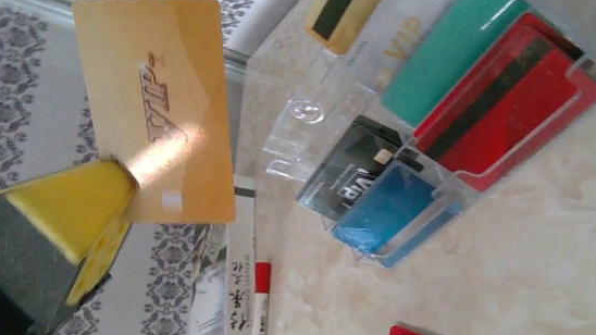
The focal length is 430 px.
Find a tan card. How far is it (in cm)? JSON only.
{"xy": [151, 51], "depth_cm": 15.8}
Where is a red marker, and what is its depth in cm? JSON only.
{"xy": [263, 269], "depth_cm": 53.0}
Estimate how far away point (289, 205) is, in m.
0.513
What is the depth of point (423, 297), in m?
0.302
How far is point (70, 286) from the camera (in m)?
0.164
